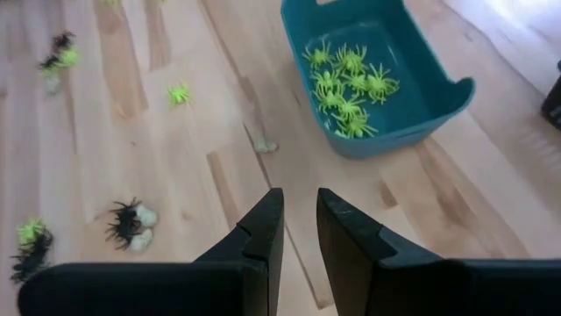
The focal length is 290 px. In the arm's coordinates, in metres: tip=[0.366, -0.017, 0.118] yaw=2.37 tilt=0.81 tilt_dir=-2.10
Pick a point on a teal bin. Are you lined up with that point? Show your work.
Teal bin: pixel (372, 23)
Spot straight below the gripper: (331, 243)
Gap right in the image: about 0.055 m
Gap up in the image: about 0.199 m
Image right, in the arm's axes = (cos(yaw), sin(yaw)) = (cos(2.37), sin(2.37)) = (-0.717, 0.697)
Image up, in the arm's axes = (-sin(yaw), cos(yaw)) = (-0.697, -0.717)
Move = gap right * image right + gap up * image up = 0.055 * (-0.717, 0.697) + 0.199 * (-0.697, -0.717) = (-0.178, -0.104) m
Goal = tip + move = (0.366, -0.017) + (-0.178, -0.104) = (0.188, -0.121) m
Length of the move = sqrt((-0.178)^2 + (-0.104)^2) = 0.206 m
Lined up (within 0.02 m)? 0.206 >= 0.02, so no
